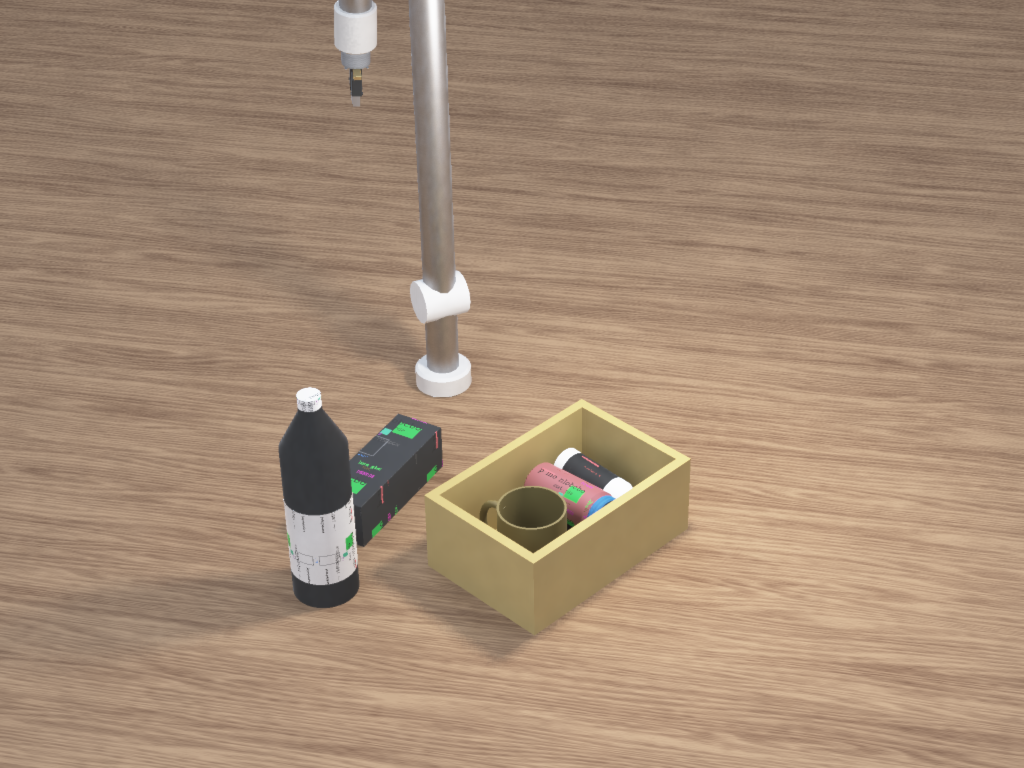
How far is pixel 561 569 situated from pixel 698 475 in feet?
1.200

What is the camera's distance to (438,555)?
262.3 centimetres

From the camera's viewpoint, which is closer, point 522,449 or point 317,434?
point 317,434

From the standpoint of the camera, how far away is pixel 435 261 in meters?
2.852

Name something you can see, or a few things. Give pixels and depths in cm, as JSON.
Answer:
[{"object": "bottle", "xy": [318, 506], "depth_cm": 248.9}]

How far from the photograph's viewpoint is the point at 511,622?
100.66 inches

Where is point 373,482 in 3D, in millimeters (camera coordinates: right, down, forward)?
(-189, 134, 2690)

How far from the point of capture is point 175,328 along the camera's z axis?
3.141 metres

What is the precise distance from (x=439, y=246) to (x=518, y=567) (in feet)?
1.837

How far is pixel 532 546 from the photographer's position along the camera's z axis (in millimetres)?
2548

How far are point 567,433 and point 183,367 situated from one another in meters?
0.668

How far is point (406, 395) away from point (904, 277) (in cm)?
86.0

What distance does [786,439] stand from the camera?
9.421ft

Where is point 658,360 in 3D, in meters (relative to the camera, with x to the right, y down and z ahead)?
(0.226, -0.036, 3.044)

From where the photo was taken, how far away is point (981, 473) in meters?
2.798

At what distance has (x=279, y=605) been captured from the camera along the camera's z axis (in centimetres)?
259.2

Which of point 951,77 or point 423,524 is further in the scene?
point 951,77

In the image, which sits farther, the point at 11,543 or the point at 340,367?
the point at 340,367
